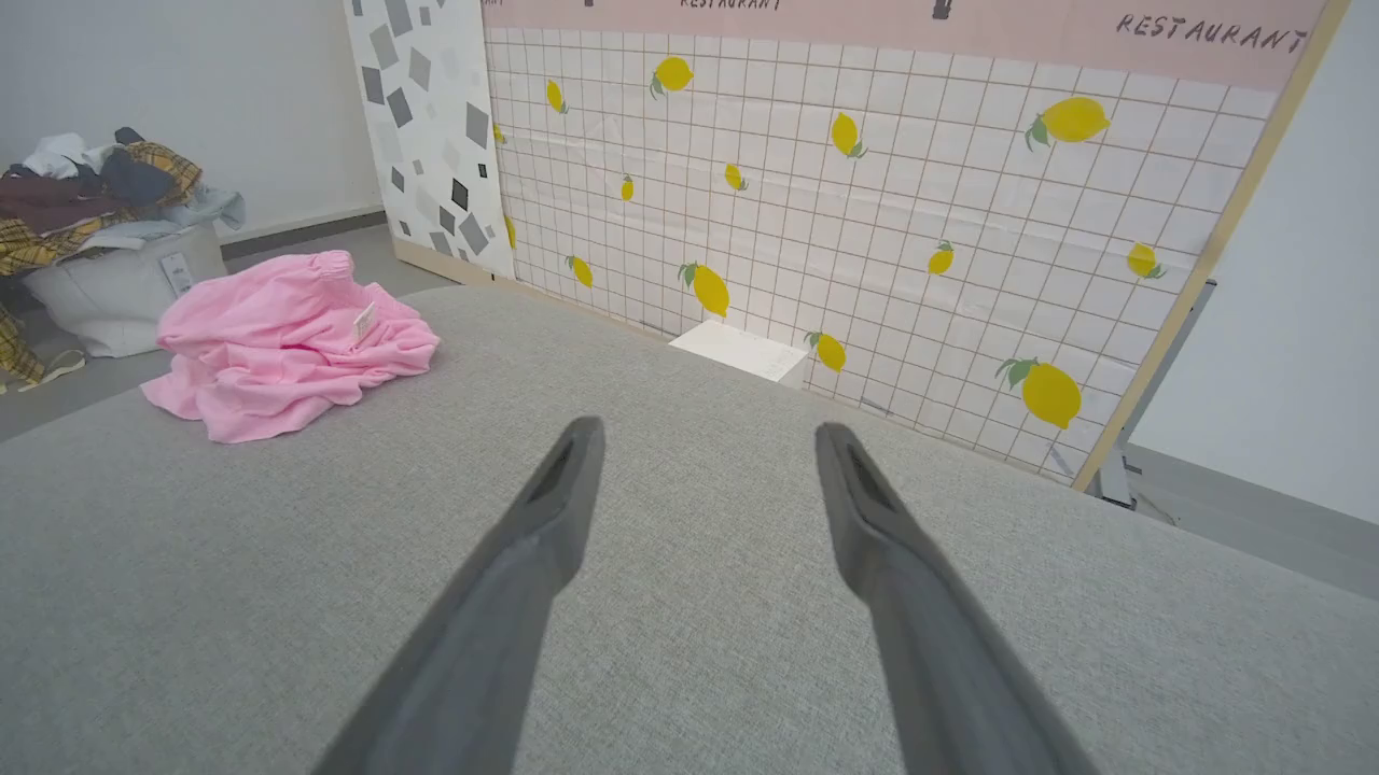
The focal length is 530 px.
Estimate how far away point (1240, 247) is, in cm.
72.4
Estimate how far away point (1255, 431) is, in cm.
80.0
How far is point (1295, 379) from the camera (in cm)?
74.7
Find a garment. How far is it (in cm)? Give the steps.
Pixel: (286, 350)
Edge pixels: (150, 402), (388, 293)
Size in pixels = √((388 - 150)² + (402 - 293)²) = 262 px
Real size ≈ 19.1 cm
Distance from the camera = focal length · real size / size in pixels = 530 · 19.1 / 262 = 38.6 cm
